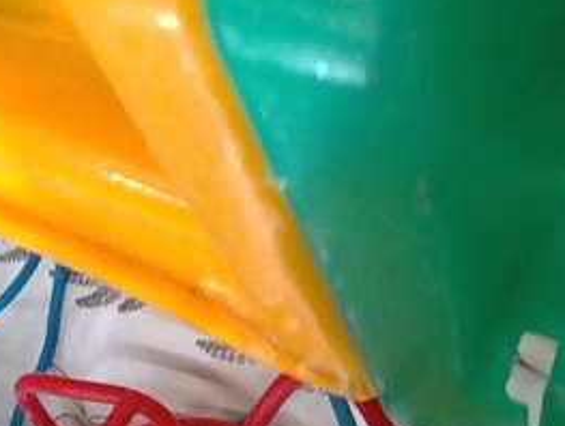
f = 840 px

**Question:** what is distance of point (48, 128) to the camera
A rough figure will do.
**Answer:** 4 inches

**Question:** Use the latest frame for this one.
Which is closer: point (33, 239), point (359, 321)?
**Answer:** Point (359, 321)

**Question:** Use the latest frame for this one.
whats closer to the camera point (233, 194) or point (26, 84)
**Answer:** Point (233, 194)

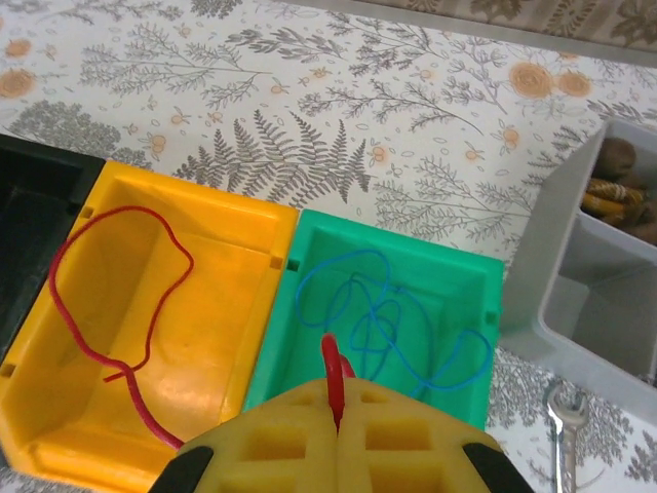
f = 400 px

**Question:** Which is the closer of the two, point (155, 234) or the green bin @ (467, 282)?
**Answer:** The green bin @ (467, 282)

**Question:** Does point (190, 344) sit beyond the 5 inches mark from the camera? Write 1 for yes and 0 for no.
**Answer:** 1

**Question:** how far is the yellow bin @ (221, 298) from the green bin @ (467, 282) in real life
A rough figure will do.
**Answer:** 7 inches

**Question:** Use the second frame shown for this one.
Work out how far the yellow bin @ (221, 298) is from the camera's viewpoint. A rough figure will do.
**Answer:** 11 inches

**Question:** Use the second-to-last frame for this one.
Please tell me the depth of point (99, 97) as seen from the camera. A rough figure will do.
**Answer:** 4 inches

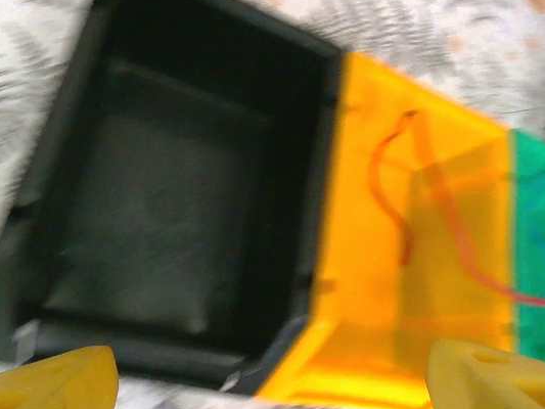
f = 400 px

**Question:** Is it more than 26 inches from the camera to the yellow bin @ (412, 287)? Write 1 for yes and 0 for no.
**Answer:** 0

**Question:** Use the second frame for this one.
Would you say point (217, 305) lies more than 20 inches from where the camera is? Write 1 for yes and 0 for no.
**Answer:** 0

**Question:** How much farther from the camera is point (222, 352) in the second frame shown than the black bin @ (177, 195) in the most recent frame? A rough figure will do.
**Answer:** 2 inches

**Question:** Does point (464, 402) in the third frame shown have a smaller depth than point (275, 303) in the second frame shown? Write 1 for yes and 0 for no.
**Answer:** 1

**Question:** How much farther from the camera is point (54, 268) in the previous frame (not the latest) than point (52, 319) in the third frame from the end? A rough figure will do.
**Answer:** 2 inches

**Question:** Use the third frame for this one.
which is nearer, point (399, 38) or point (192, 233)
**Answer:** Point (192, 233)

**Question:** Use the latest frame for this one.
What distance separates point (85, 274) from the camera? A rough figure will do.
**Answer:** 8 inches

